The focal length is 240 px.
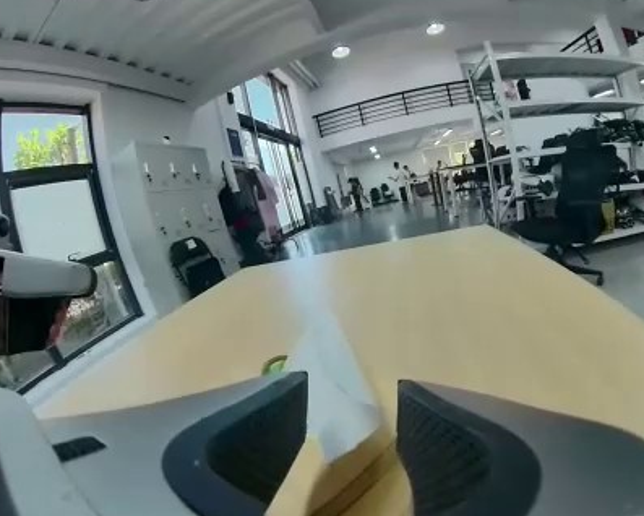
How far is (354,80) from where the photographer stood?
196.91 inches

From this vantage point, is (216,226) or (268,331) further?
(216,226)

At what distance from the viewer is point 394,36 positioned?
4.42 m

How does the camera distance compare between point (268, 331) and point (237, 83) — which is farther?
point (237, 83)

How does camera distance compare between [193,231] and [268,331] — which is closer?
[268,331]

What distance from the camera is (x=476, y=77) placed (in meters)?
1.71

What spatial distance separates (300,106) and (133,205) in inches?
180.12

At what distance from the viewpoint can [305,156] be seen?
17.256ft

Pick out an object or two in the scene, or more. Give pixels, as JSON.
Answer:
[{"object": "tissue", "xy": [326, 367]}]

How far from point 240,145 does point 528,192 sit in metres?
3.83

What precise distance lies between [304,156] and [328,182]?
79.5 cm

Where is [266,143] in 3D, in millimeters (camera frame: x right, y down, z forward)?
(-1141, -2274, 4678)

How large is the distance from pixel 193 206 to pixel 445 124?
5.29 m

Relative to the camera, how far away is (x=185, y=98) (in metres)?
2.60

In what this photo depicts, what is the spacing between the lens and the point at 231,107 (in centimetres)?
350.5

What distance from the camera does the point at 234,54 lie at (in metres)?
2.25

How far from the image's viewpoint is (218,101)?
3.23 m

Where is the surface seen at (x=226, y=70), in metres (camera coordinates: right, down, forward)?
(-1.152, -2.118, 2.376)
